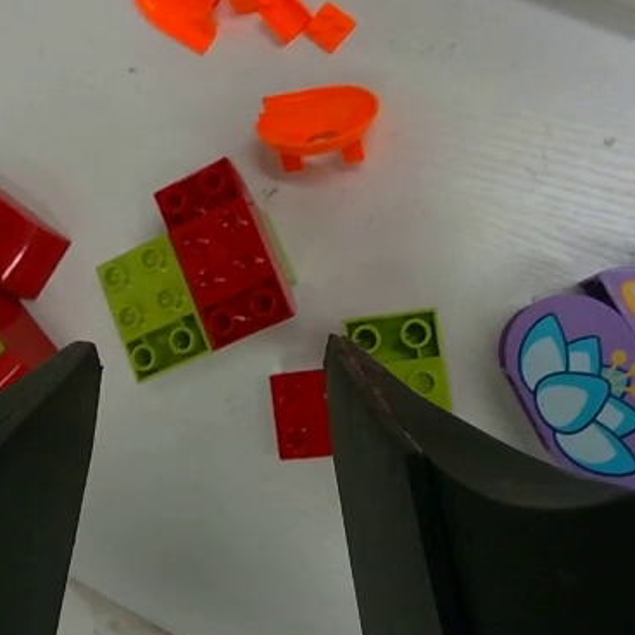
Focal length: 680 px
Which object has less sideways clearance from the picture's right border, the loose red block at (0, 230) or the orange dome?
The orange dome.
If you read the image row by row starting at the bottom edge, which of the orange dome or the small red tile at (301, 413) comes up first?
The small red tile.
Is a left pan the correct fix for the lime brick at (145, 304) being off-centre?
Yes.
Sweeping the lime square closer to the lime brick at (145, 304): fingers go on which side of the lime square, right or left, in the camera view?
Right.
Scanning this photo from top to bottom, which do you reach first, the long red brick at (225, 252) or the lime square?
The long red brick.
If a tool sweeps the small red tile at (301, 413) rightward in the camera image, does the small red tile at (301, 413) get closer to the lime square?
Yes.
